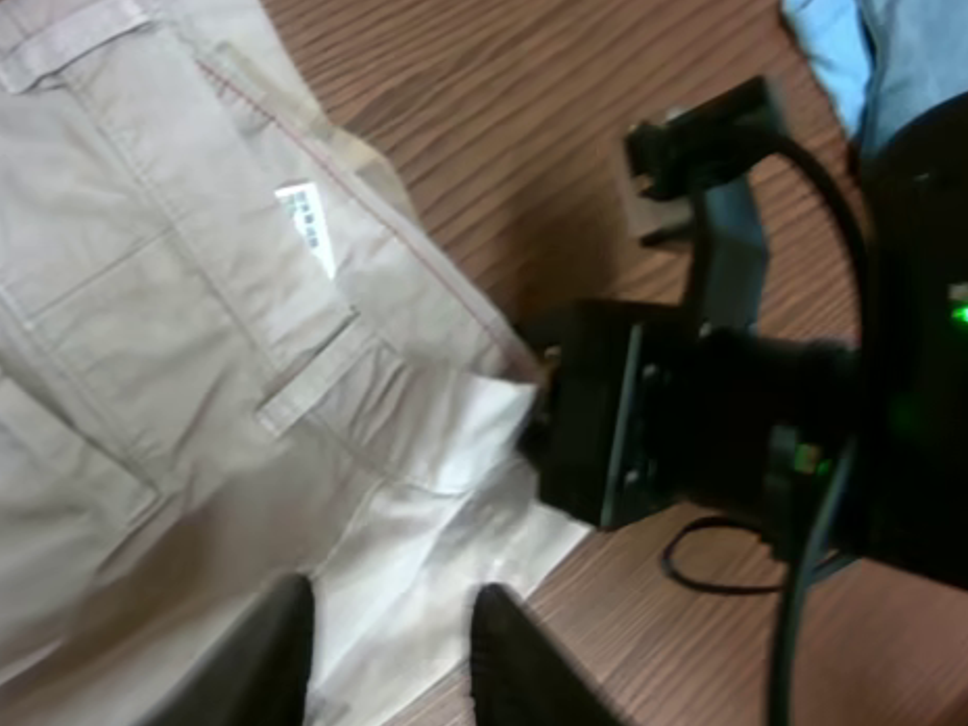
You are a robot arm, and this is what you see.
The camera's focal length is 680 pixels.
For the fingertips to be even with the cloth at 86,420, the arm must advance 14.0 centimetres.
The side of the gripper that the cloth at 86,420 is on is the left.
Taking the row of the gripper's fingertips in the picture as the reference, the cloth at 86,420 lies above it.
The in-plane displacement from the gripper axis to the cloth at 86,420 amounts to 11.3 centimetres to the left and 5.2 centimetres down.
